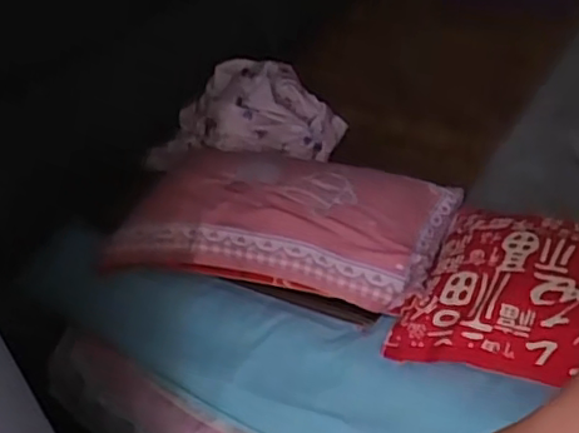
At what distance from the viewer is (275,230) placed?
4.607ft

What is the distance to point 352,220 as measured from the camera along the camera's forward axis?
4.513 ft

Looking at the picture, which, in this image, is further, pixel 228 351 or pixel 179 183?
pixel 179 183

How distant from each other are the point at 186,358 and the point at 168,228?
0.857 feet

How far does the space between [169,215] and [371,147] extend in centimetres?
66.7

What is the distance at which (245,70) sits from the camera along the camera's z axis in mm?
2017

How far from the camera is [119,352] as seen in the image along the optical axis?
1.45 m

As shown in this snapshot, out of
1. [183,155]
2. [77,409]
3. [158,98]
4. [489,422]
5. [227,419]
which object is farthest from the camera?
[158,98]

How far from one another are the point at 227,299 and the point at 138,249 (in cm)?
21.2

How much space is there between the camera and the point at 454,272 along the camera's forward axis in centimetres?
125.1

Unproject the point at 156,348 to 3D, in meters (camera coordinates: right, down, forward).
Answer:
(-0.257, 0.258, 1.437)

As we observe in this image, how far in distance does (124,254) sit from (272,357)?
41.9 centimetres

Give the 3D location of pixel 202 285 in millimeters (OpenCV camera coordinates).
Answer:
(-171, 139, 1466)

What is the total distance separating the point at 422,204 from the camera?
1.48 m

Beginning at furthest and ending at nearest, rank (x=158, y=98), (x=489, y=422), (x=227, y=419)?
(x=158, y=98)
(x=227, y=419)
(x=489, y=422)

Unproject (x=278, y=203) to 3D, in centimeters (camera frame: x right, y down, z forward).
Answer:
(-1.9, -2.6, 144.3)

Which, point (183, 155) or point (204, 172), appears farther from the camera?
point (183, 155)

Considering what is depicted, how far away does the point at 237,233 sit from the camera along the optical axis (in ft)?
4.66

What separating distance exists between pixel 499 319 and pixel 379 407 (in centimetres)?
25.3

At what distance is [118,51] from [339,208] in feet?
2.94

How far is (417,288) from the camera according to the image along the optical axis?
4.144 feet

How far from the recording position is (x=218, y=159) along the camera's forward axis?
1.61m

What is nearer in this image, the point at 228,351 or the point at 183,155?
the point at 228,351
